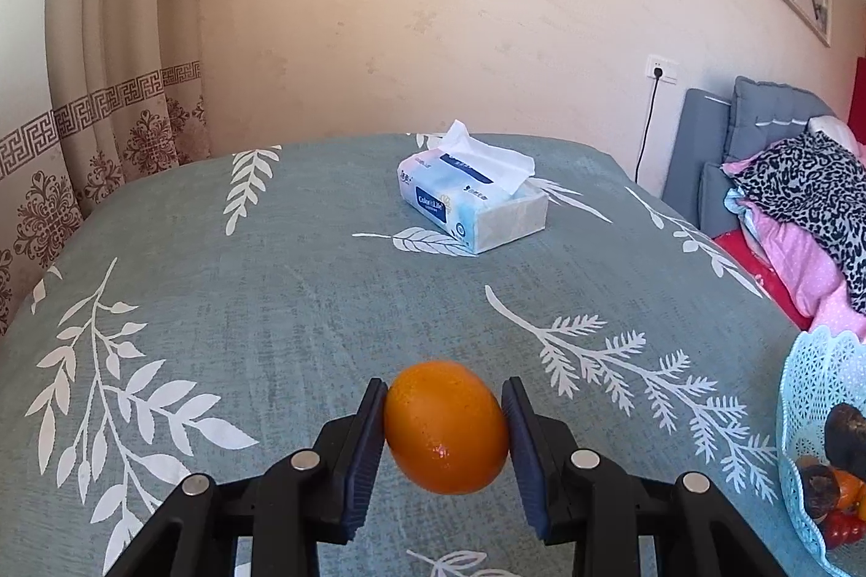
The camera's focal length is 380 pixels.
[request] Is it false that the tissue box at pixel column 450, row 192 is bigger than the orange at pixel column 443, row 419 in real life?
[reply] no
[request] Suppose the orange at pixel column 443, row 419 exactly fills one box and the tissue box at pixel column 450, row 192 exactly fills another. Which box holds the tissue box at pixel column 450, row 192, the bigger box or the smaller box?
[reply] the bigger box
